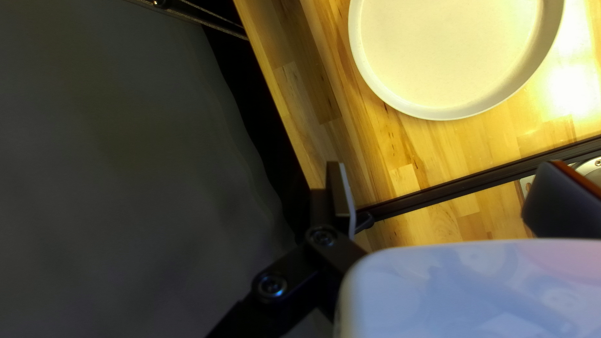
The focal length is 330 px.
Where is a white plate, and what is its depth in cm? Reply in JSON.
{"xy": [449, 53], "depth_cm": 43.0}
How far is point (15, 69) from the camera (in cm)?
31.7
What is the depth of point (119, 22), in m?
0.45
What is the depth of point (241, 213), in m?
0.55
